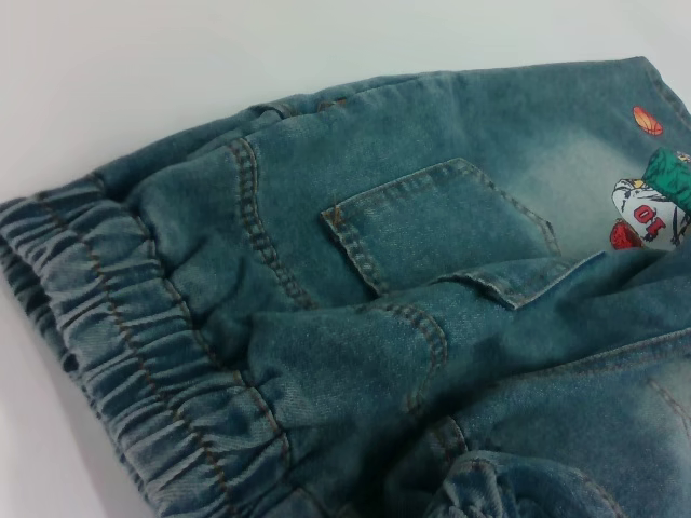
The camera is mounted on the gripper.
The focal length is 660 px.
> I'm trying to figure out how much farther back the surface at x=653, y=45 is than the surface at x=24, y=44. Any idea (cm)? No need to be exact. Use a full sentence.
Along the optical axis, the surface at x=653, y=45 is offset behind the surface at x=24, y=44 by 29 cm.
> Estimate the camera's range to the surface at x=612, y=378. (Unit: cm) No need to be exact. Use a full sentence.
The camera is separated from the surface at x=612, y=378 by 28 cm.
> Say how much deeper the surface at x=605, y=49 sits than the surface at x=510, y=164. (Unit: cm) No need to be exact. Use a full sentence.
From the viewpoint, the surface at x=605, y=49 is farther than the surface at x=510, y=164 by approximately 14 cm.
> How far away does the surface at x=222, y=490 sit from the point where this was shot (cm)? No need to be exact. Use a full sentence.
The camera's distance to the surface at x=222, y=490 comes out to 20 cm.
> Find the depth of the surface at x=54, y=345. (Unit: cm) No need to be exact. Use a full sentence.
Looking through the camera, the surface at x=54, y=345 is about 21 cm away.
